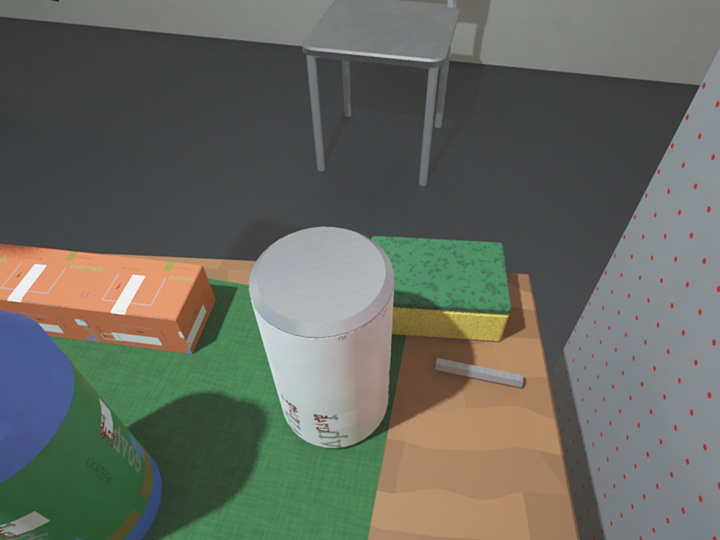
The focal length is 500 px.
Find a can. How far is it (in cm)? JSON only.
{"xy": [327, 331], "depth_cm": 20.7}
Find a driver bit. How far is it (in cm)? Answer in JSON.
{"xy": [479, 373], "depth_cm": 32.0}
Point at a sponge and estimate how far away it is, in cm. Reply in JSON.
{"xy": [448, 287], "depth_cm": 32.8}
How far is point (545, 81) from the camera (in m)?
2.26
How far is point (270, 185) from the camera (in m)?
1.80
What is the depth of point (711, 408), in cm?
25.4
